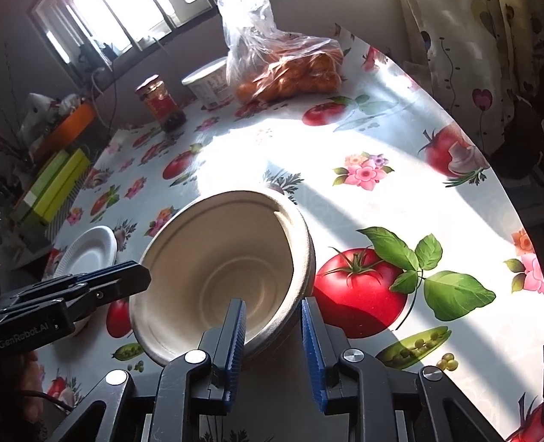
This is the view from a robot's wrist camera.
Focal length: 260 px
Question: The spot at pixel (305, 431) closer than the spot at pixel (95, 128)? Answer yes or no.
Answer: Yes

Question: What is the direct line distance between the spot at pixel (227, 279) and the spot at pixel (176, 100)?
Answer: The spot at pixel (227, 279) and the spot at pixel (176, 100) are 29.6 inches apart.

Question: does the camera sit more than 19 inches from the spot at pixel (262, 175)
Answer yes or no.
Answer: No

Question: Report the depth value at the spot at pixel (452, 103).
Answer: The camera's distance to the spot at pixel (452, 103) comes out to 14.7 inches.

